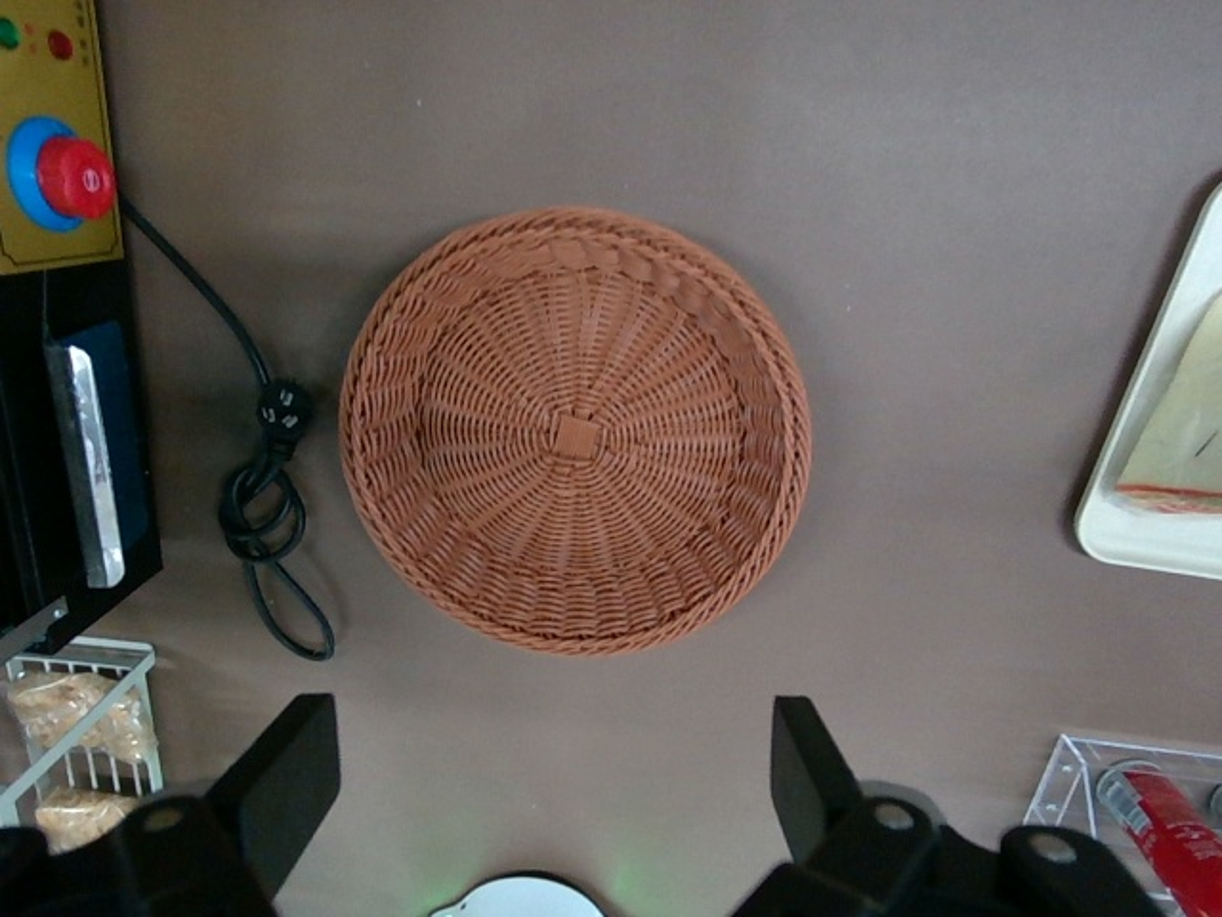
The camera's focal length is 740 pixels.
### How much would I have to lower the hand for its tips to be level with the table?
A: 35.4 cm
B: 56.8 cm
A

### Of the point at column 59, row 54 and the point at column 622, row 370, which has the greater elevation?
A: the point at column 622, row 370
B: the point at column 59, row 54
B

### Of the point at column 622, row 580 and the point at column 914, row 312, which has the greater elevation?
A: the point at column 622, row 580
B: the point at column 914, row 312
A

